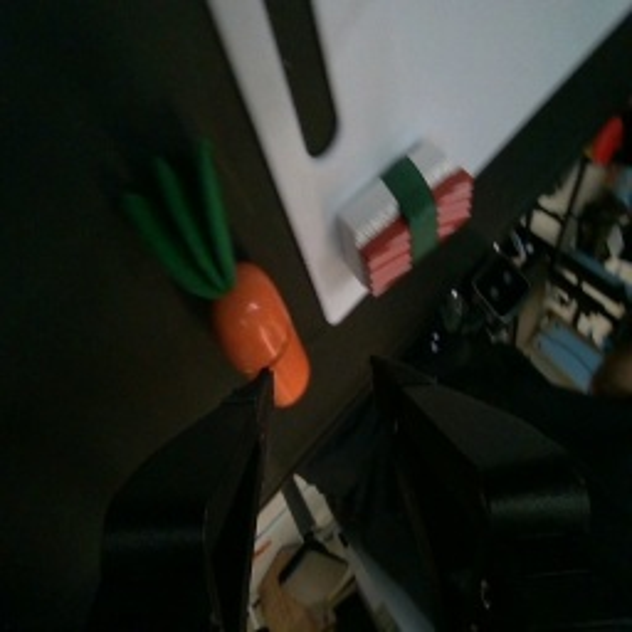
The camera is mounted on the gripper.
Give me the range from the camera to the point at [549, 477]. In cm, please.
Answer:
Roughly 7.3 cm.
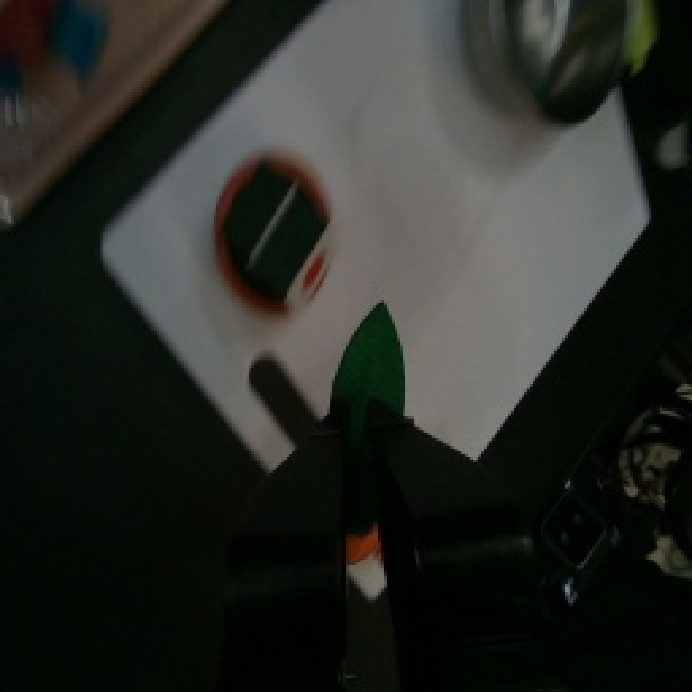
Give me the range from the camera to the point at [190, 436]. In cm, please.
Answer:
Roughly 25.8 cm.
